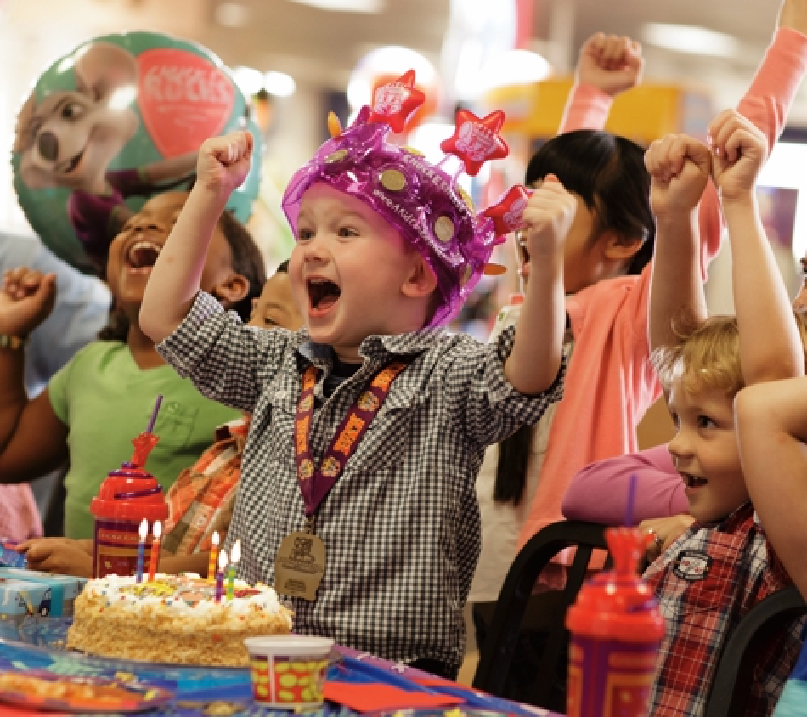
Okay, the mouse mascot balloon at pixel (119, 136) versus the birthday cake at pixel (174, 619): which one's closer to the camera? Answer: The birthday cake
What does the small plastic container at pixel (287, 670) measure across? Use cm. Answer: 6.6 cm
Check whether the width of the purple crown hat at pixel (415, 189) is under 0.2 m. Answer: No
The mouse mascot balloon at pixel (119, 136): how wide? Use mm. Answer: 414 mm
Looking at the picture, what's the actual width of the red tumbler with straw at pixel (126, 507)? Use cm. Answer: 8.4 cm
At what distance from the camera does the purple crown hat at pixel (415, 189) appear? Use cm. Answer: 213.4 cm
